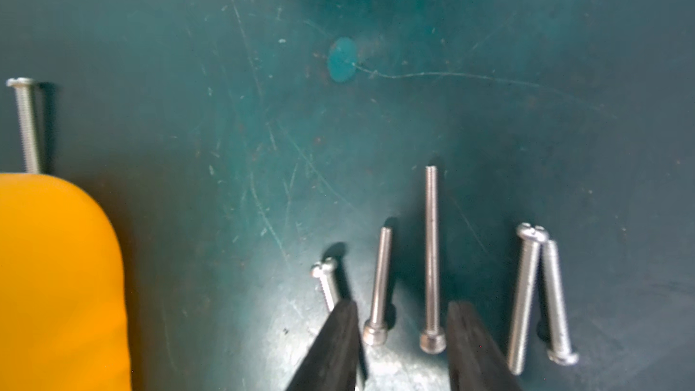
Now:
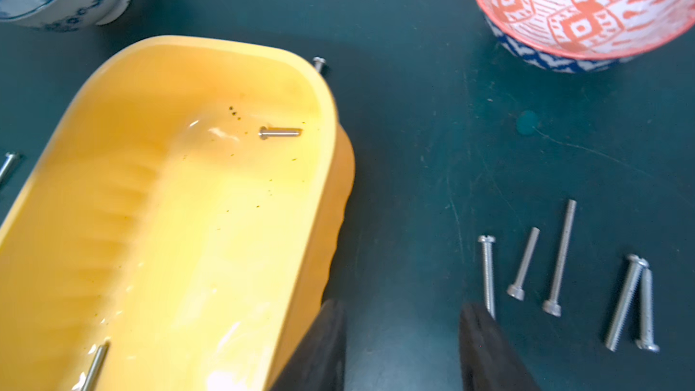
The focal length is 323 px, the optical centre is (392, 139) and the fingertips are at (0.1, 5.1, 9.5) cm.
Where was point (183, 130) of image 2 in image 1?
out of view
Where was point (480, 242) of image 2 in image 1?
[316, 276]
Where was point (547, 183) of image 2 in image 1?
[390, 149]
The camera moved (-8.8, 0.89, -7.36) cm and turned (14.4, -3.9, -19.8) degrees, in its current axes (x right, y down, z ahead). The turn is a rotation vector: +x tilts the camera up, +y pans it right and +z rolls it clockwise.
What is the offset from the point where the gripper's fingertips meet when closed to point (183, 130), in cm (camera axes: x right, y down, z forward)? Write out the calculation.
Match in image 1: out of view, so can't triangulate
Estimated depth ≈ 23.5 cm
Right of the camera = (x - centre x) × depth / focal length = (183 - 392) × 23.5 / 323 = -15.2 cm
Down from the camera = (y - centre y) × depth / focal length = (130 - 139) × 23.5 / 323 = -0.7 cm
From the fingertips = (right, down, depth) - fingertips = (-15.2, -0.7, 23.5) - (0.1, 5.1, 9.5) = (-15.3, -5.8, 14.0) cm
Between the fingers? no
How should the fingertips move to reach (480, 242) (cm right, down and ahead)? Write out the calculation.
Match in image 1: (316, 276)
Lens distortion: small
Without the rotation = (316, 276) rotated by (-14.4, 3.9, 19.8) degrees = (268, 343)
Shift in x = 268 - 480 = -212 px
Pixels from centre = 268 - 392 = -124 px
Depth = (focal length × move right - pixels from centre × move ahead) / shift = (323 × (-8.8) - (-124) × (-7.36)) / (-212) = (-2842.4 - 912.64) / (-212) = -3755.04 / (-212) = 17.7 cm
Right of the camera ≈ 4.8 cm
Down from the camera ≈ 5.3 cm
From the fingertips = (right, down, depth) - fingertips = (4.8, 5.3, 17.7) - (0.1, 5.1, 9.5) = (4.7, 0.2, 8.2) cm
Between the fingers? no
